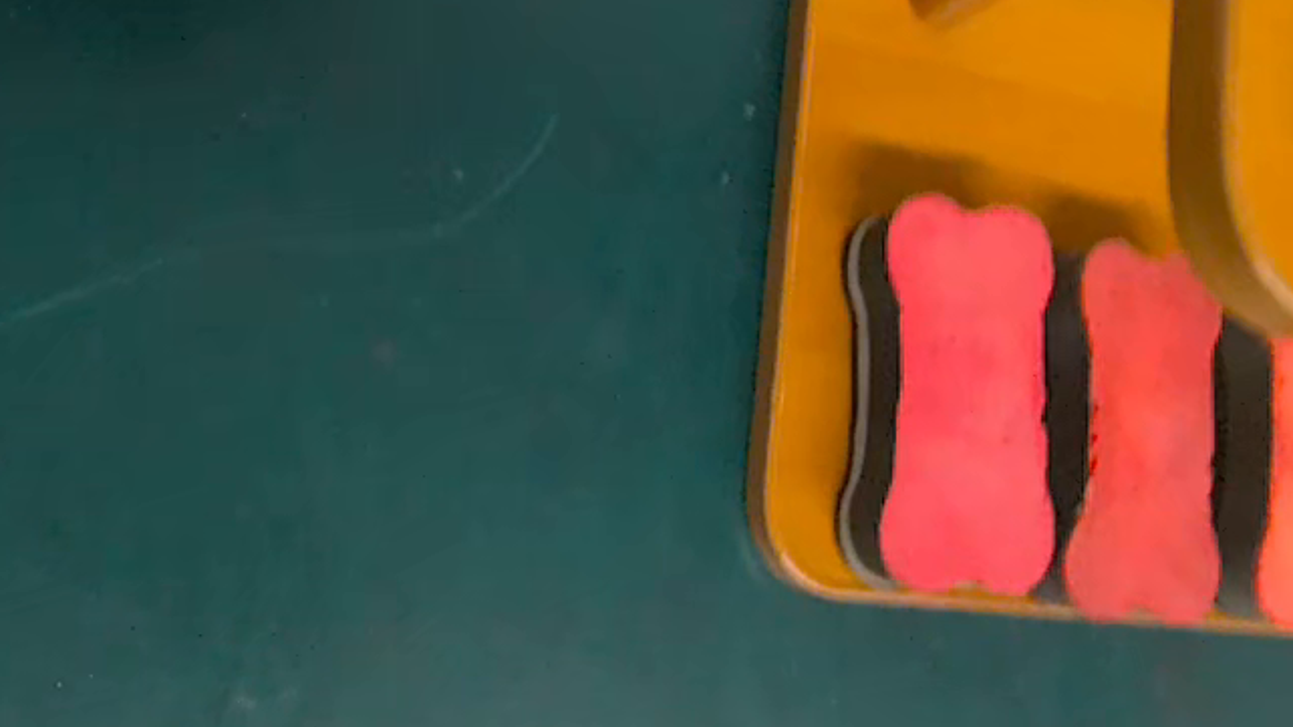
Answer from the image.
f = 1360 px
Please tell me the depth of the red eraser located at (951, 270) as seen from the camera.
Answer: Around 26.5 centimetres.
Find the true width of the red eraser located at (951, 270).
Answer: Around 3.7 centimetres.
